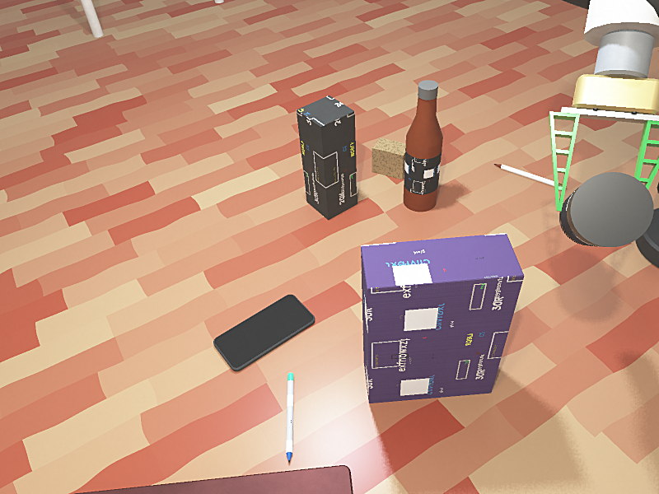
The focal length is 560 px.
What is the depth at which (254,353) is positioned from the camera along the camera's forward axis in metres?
0.785

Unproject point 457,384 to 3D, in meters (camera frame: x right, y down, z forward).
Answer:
(0.163, 0.176, 0.709)

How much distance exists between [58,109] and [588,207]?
1249 mm

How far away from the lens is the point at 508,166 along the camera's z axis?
105.0 centimetres

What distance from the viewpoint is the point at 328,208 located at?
0.967m

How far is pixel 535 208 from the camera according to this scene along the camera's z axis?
38.42 inches

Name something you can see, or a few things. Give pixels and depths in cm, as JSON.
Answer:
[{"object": "box", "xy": [436, 315], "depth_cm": 60.4}, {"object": "pen", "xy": [527, 174], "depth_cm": 103.1}, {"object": "bottle", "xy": [607, 211], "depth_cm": 44.4}]

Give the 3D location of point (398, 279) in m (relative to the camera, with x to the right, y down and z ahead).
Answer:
(0.071, 0.033, 0.572)

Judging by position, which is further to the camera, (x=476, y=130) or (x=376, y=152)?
(x=476, y=130)

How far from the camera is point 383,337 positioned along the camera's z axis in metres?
0.627

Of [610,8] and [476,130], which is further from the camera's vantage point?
[476,130]

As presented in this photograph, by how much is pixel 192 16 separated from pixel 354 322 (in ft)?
4.067

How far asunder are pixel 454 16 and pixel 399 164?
2.469ft

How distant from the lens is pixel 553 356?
762 mm

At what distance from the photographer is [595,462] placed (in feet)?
2.158

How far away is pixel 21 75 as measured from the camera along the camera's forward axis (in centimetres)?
145.5

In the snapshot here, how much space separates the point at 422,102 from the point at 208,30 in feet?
3.170

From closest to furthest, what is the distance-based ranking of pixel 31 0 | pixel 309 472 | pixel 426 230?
pixel 309 472 → pixel 426 230 → pixel 31 0
